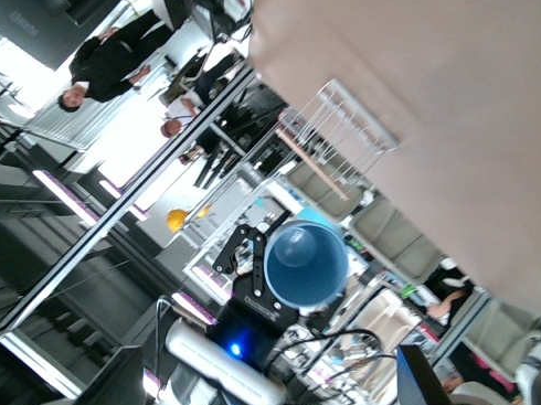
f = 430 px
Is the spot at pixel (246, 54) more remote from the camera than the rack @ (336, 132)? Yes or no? yes
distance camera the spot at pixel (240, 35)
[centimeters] Depth: 129 centimeters.
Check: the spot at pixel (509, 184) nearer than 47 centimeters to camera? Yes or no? no
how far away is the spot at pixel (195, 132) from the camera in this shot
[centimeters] It's about 145 centimeters away.
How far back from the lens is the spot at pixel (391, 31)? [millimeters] 680 millimeters.
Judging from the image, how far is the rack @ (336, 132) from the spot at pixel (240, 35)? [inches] 16 inches
